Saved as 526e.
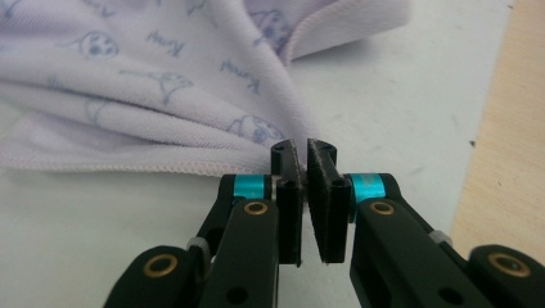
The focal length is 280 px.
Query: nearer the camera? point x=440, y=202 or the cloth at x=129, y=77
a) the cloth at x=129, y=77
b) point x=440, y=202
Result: a)
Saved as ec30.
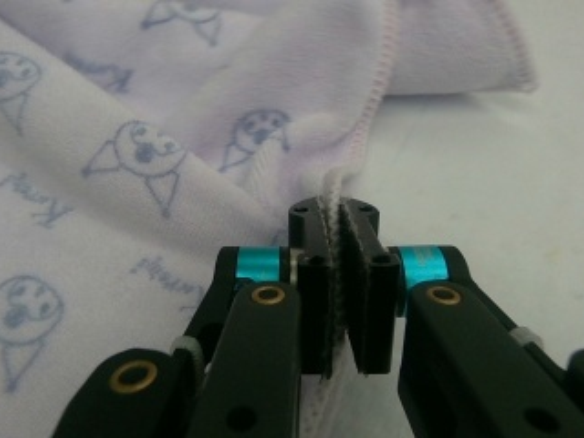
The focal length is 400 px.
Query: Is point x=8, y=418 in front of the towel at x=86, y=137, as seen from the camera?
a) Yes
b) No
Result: a)
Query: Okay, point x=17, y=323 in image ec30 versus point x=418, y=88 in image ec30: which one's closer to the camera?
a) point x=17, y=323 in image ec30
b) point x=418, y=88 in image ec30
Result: a)
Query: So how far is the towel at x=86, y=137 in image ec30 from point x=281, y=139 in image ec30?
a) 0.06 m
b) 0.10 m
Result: a)
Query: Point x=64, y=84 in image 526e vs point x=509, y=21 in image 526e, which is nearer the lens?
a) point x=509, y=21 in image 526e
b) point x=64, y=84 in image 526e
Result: b)
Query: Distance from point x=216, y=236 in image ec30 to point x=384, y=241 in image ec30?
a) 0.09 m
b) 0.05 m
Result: b)
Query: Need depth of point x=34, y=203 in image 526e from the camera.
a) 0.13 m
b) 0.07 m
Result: a)
